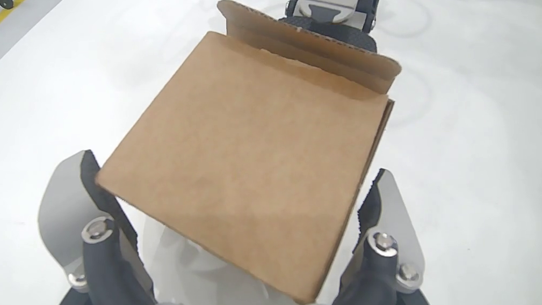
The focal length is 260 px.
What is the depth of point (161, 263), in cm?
14.8
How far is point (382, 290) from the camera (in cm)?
6.9
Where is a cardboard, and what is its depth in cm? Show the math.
Pixel: (252, 152)
Opposite edges: (201, 245), (321, 35)
Size in pixels = sqrt((321 - 201)^2 + (245 - 35)^2) = 242 px
Real size: about 8.6 cm
Distance = focal length * real size / size in pixels = 260 * 8.6 / 242 = 9.2 cm
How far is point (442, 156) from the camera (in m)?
0.175
